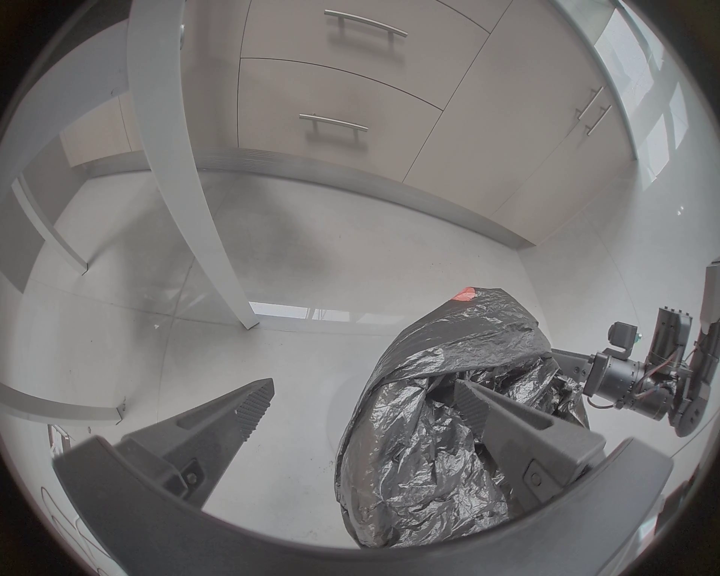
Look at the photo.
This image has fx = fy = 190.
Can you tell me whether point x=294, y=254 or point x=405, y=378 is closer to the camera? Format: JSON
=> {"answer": "point x=405, y=378"}
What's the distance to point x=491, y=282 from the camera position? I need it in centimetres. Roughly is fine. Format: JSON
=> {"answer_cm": 63}
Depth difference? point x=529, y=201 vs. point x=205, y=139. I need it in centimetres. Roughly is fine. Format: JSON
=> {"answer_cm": 19}
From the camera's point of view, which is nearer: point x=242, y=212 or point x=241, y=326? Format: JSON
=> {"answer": "point x=241, y=326"}
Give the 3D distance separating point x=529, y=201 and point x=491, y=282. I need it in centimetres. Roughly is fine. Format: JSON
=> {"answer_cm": 34}
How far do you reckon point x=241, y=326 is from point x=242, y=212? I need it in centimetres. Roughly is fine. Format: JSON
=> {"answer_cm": 30}
